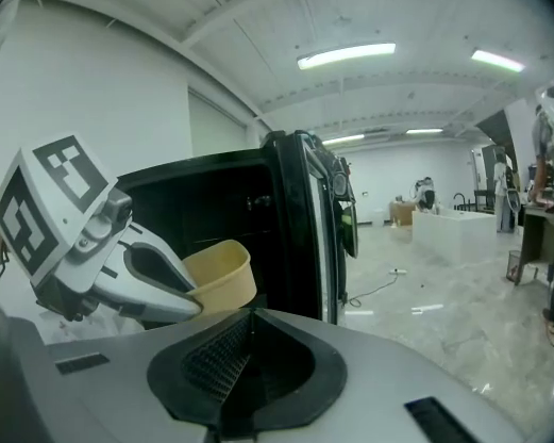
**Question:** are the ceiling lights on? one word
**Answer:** Yes

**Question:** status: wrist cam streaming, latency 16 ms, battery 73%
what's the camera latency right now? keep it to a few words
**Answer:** 16 ms

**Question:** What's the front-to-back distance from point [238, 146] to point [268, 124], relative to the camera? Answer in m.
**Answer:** Around 0.50 m deeper.

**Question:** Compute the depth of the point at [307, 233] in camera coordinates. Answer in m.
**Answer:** 0.28 m or so.

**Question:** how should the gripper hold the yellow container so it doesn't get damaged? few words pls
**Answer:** Grip the rim gently, don't squeeze

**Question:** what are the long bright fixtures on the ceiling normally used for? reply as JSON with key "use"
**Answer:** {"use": "lighting the room"}

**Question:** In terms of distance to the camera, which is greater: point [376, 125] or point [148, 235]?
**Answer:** Point [376, 125] sits farther back.

